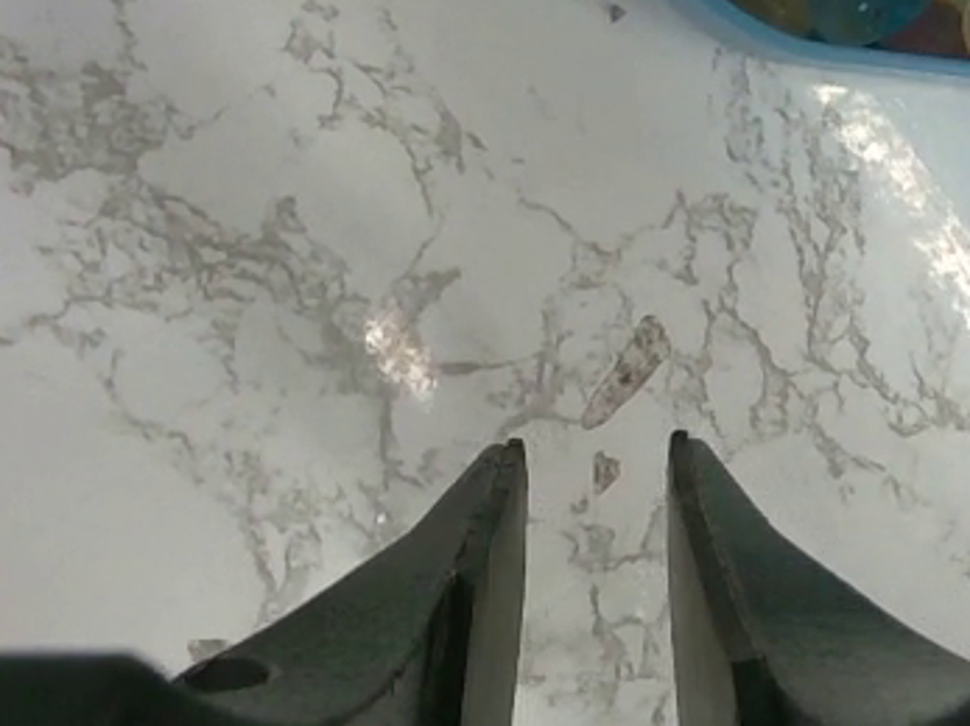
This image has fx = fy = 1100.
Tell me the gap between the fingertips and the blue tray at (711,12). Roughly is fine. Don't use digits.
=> Three inches.
